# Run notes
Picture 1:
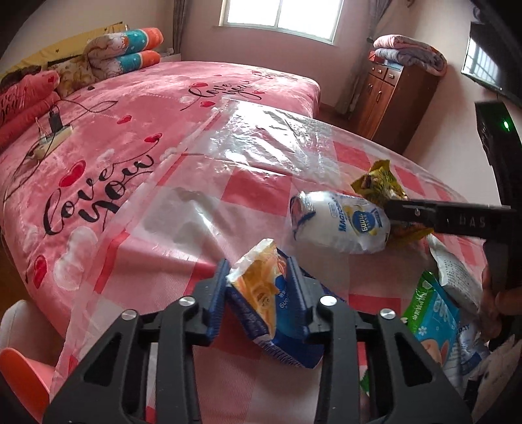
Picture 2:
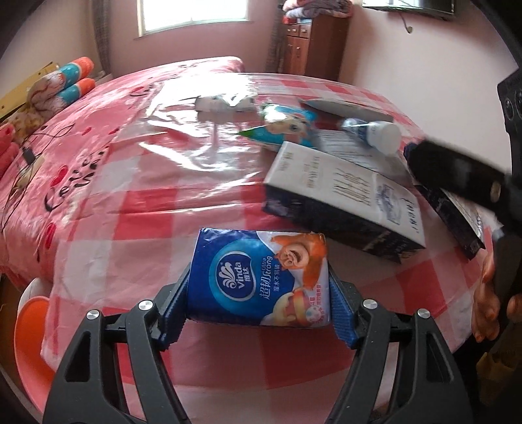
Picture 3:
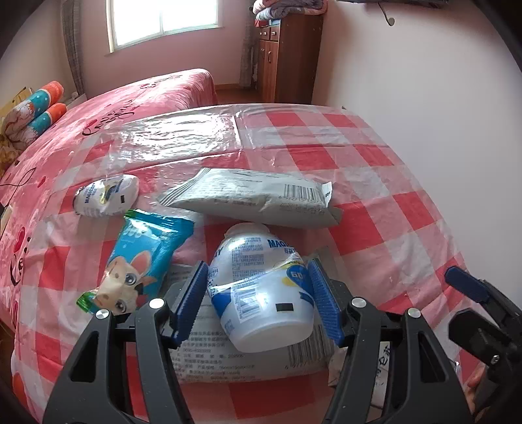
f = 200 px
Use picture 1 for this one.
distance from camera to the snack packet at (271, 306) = 0.097 meters
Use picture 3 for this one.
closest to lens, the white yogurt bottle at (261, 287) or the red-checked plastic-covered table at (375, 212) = the white yogurt bottle
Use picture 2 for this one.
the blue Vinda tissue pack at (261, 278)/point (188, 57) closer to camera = the blue Vinda tissue pack at (261, 278)
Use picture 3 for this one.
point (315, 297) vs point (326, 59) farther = point (326, 59)
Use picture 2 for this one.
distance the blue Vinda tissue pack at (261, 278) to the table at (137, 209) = 0.130 meters
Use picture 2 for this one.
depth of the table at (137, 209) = 0.155 meters
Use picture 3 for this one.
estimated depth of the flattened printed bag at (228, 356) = 0.098 meters
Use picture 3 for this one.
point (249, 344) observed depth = 0.080 meters
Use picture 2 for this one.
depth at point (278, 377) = 0.089 meters
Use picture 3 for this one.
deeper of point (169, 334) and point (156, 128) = point (156, 128)
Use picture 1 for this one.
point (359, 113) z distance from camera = 1.638 meters
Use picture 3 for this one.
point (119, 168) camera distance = 0.229 meters
